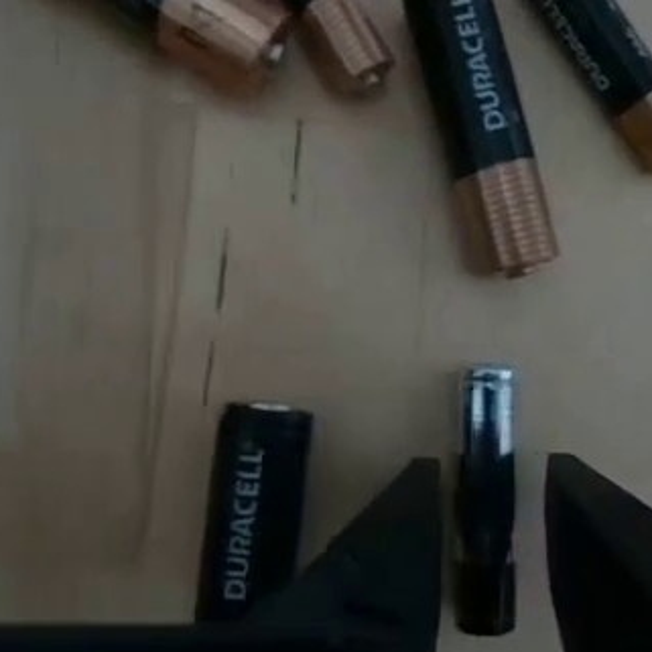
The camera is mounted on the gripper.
### Tearing strips off a print of this image starting at its top, which of the black battery at (256, 533) or the slim dark battery at (488, 435) is torn away first?
A: the slim dark battery
B: the black battery
A

### Plotting raw top-origin pixel (x, y) centers on a standard y-up chart, which point sits nearer the chart's bottom, the black battery at (256, 533) or the slim dark battery at (488, 435)?
A: the slim dark battery
B: the black battery
A

### If a pan meant to centre the slim dark battery at (488, 435) went the wrong way, which edge of the view would the slim dark battery at (488, 435) drift toward, left or right?
A: left
B: right
B

### With the camera turned upside down around its lens axis, which side of the black battery at (256, 533) would the slim dark battery at (488, 435) be on, right or left?
A: left
B: right
A

